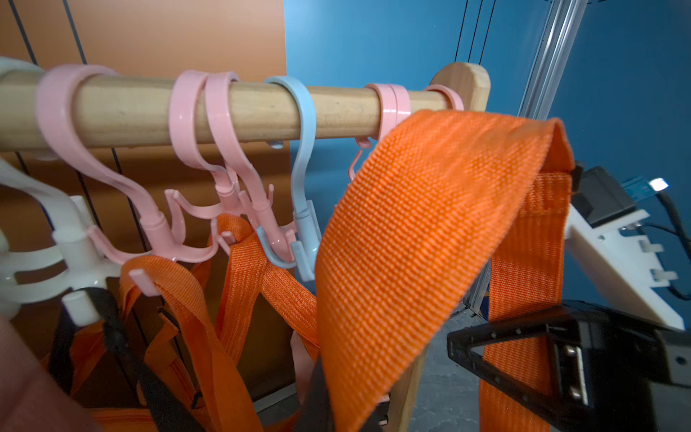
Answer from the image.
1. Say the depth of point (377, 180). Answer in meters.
0.069 meters, roughly.
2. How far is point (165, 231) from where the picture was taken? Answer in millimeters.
Approximately 145 millimeters.
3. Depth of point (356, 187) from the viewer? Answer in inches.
Close to 2.8 inches.
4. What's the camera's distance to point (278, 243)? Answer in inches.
Roughly 6.4 inches from the viewpoint.
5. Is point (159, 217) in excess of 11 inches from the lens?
No.
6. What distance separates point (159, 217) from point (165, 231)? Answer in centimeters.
1.0 centimeters or so.
